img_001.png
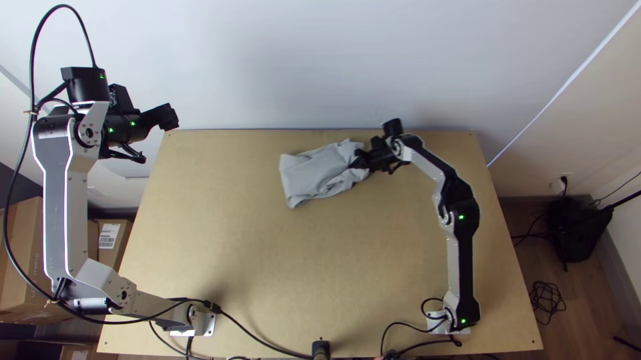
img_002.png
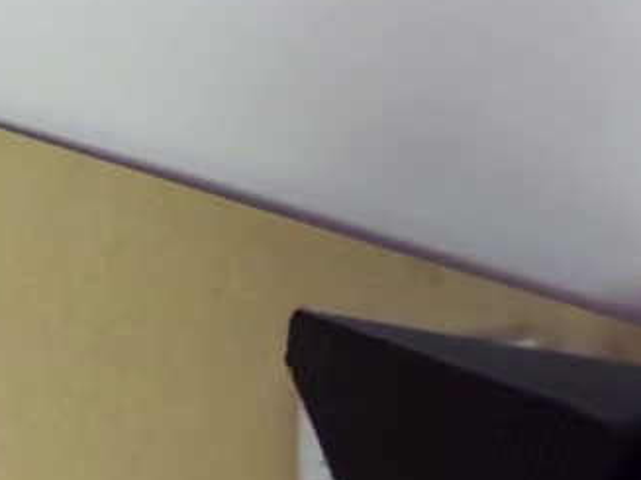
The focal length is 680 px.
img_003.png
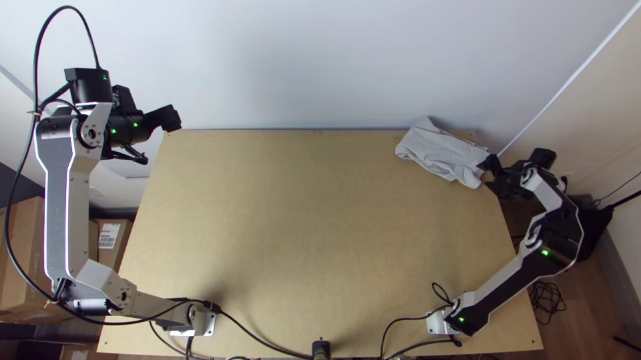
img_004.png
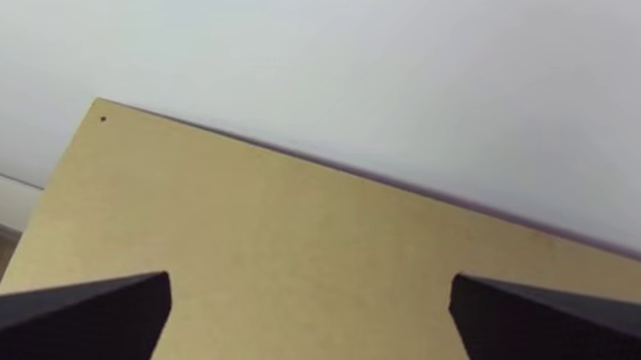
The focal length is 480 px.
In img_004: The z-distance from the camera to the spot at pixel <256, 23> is 40.2 cm.
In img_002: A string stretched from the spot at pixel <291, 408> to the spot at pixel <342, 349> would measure 43.1 cm.
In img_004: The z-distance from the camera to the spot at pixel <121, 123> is 51.2 cm.
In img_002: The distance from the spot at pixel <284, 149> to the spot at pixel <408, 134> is 10.0 cm.
